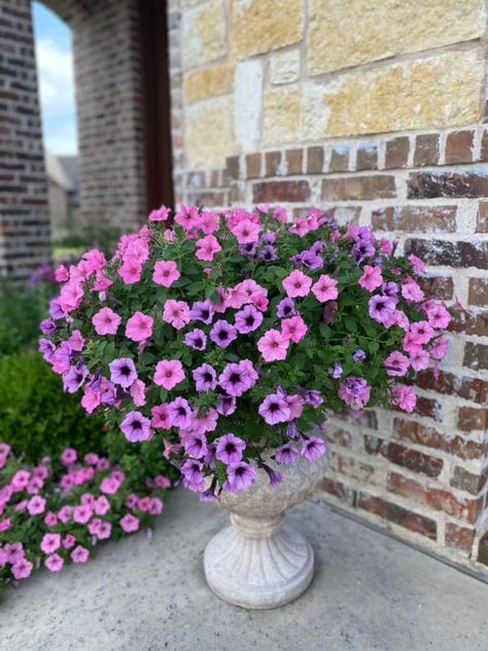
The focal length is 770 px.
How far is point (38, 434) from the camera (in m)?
1.751
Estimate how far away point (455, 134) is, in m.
1.361
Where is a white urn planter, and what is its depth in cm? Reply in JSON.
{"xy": [264, 541], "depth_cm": 142.5}
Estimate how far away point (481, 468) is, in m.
1.421
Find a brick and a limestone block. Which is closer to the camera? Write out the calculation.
Brick: pixel (433, 498), depth ≈ 149.2 cm
Limestone block: pixel (209, 133), depth ≈ 187.5 cm
Compare the depths: 149.2 < 187.5
Closer to the camera: brick
